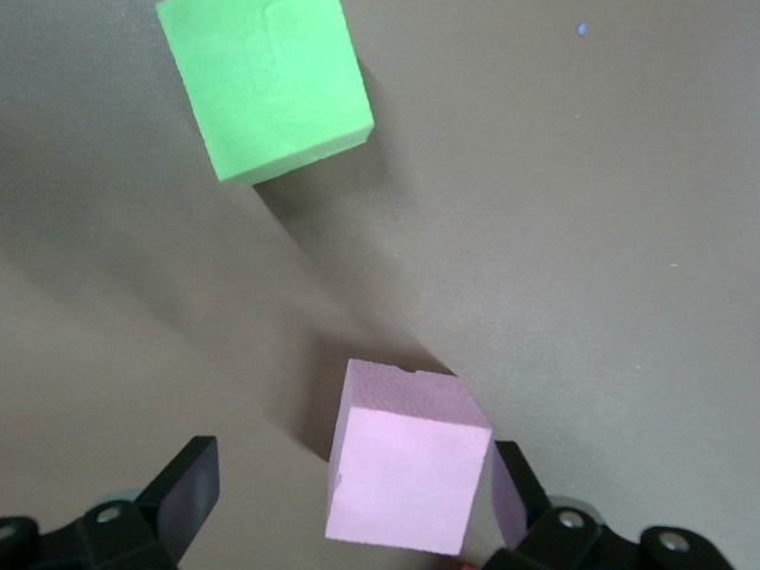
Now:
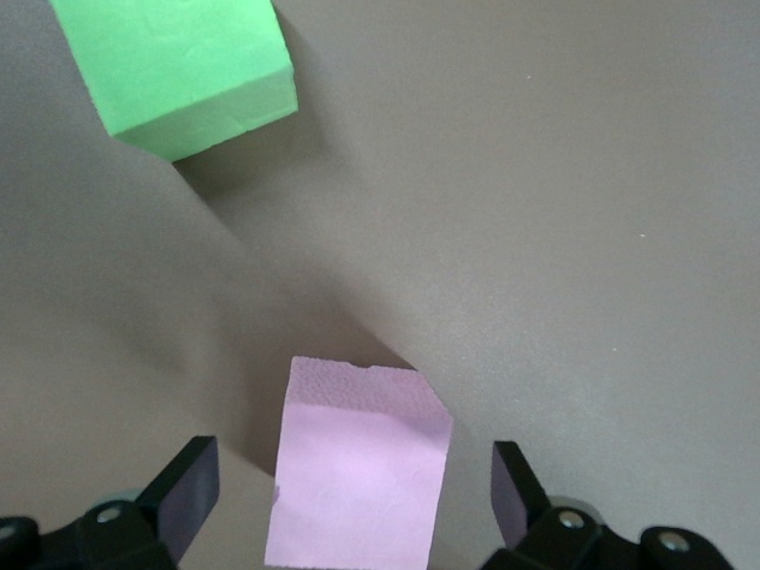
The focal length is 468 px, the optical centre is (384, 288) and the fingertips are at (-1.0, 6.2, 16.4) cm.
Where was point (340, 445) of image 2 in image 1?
[393, 444]
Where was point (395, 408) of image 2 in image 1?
[441, 415]
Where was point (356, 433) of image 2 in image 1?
[407, 435]
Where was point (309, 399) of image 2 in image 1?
[370, 404]
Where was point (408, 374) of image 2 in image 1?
[449, 380]
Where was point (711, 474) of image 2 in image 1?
[720, 483]
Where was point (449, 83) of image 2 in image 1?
[503, 120]
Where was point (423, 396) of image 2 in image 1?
[465, 403]
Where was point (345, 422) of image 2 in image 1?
[399, 425]
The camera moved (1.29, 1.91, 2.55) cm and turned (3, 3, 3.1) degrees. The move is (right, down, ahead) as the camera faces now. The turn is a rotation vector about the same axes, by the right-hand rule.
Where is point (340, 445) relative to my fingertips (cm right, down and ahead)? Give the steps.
In image 1: (393, 444)
Lens distortion: small
Without the rotation = (393, 444) rotated by (-3, -3, -3.1) degrees = (378, 472)
Shift in x = 378 − 340 = 38 px
Pixels from centre = 378 − 384 = -6 px
Depth = (focal length × move right − pixels from centre × move ahead) / shift = (468 × 1.29 − (-6) × 2.55) / 38 = (603.72 − (-15.3)) / 38 = 619.02 / 38 = 16.3 cm
Right of the camera = (x − centre x) × depth / focal length = (340 − 384) × 16.3 / 468 = -1.5 cm
Down from the camera = (y − centre y) × depth / focal length = (445 − 288) × 16.3 / 468 = 5.5 cm
From the fingertips = (right, down, depth) − fingertips = (-1.5, 5.5, 16.3) − (-1.0, 6.2, 16.4) = (-0.5, -0.7, -0.1) cm
Between the fingers? yes
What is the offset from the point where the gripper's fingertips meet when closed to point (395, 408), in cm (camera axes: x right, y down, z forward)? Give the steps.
In image 1: (441, 415)
Lens distortion: small
Without the rotation = (441, 415) rotated by (-3, -3, -3.1) degrees = (424, 438)
Shift in y = 438 − 408 = 30 px
Pixels from centre = 438 − 288 = 150 px
Depth = (focal length × move down − pixels from centre × move ahead) / shift = (468 × 1.91 − 150 × 2.55) / 30 = (893.88 − 382.5) / 30 = 511.38 / 30 = 17.0 cm
Right of the camera = (x − centre x) × depth / focal length = (395 − 384) × 17.0 / 468 = 0.4 cm
Down from the camera = (y − centre y) × depth / focal length = (408 − 288) × 17.0 / 468 = 4.4 cm
From the fingertips = (right, down, depth) − fingertips = (0.4, 4.4, 17.0) − (-1.0, 6.2, 16.4) = (1.4, -1.8, 0.6) cm
Between the fingers? maybe
